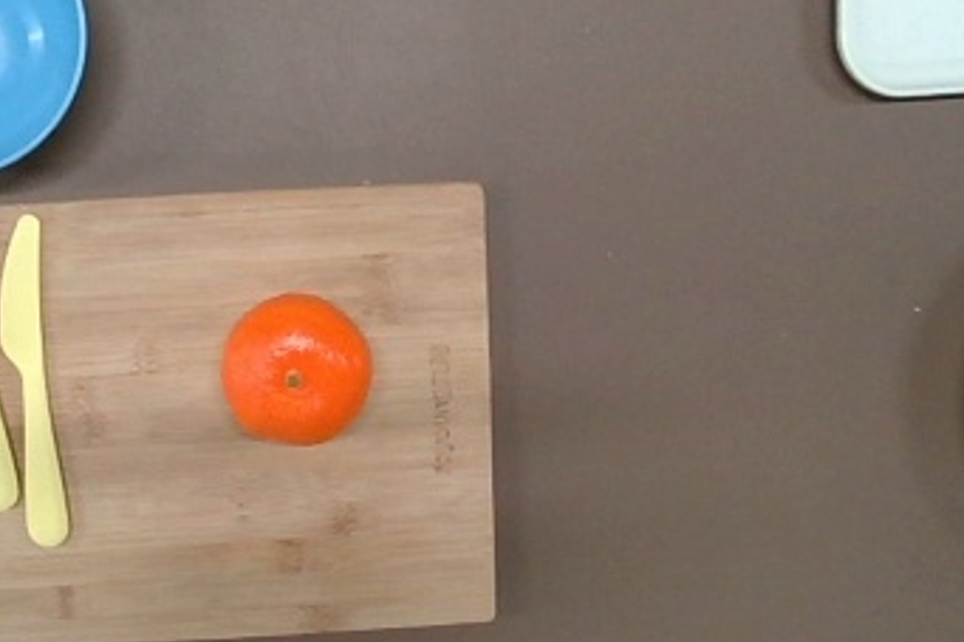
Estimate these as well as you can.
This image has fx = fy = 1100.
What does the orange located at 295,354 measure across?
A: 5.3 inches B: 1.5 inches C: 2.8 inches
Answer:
C
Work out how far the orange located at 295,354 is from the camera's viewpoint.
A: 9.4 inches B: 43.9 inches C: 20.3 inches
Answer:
C
